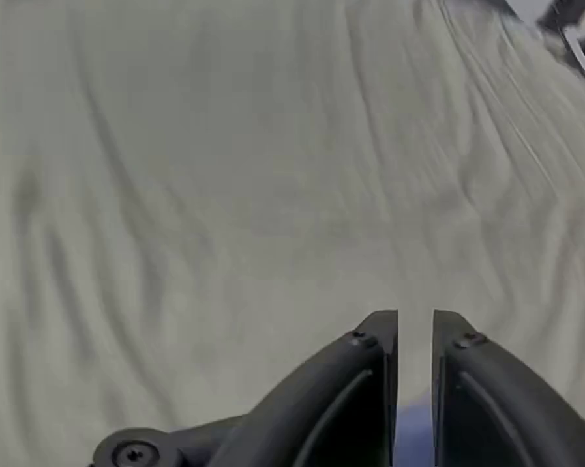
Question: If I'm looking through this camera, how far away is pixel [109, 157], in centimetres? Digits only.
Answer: 33

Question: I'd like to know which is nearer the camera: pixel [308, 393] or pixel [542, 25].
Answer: pixel [308, 393]

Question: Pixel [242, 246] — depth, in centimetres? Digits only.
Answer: 30

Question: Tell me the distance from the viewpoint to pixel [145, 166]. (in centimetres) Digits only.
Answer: 33

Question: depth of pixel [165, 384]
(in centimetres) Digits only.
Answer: 24

